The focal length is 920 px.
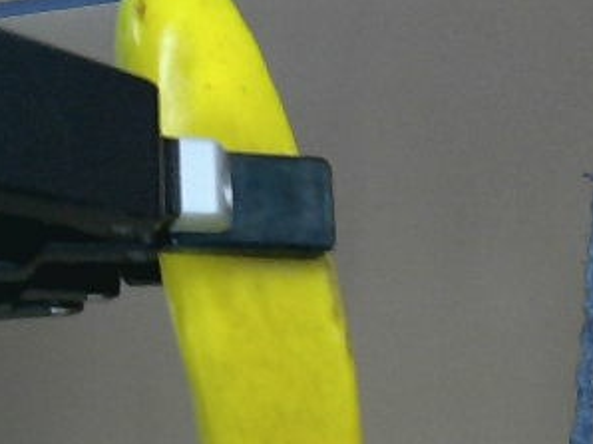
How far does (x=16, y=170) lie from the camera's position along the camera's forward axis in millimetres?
147

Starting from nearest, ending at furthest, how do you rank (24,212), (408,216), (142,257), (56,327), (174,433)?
(24,212), (142,257), (408,216), (174,433), (56,327)

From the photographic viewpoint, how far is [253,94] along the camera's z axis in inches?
8.23

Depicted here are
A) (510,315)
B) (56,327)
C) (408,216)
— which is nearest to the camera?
(510,315)

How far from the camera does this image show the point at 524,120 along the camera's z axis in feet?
1.418

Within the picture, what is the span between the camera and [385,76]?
0.465 m

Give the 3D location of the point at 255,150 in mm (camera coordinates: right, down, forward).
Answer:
(-9, -16, 204)

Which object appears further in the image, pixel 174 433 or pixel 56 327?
pixel 56 327

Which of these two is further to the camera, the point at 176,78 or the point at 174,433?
the point at 174,433

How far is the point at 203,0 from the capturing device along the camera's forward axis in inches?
8.42

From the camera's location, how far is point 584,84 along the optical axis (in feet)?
1.384

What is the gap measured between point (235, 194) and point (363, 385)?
0.284 metres

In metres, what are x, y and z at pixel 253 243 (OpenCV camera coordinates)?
(-0.009, 0.004, 0.185)

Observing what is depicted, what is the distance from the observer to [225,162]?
0.600ft

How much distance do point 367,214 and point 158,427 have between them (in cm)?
16.8

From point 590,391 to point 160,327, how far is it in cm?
22.9

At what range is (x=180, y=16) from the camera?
0.690ft

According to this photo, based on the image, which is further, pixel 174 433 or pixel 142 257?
pixel 174 433

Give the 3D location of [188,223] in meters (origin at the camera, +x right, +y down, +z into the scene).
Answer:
(-0.021, 0.000, 0.178)

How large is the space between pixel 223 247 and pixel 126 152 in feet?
0.106

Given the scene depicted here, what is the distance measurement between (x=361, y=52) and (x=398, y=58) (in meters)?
0.021

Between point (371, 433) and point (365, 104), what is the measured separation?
0.162m

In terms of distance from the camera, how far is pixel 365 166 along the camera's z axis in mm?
464
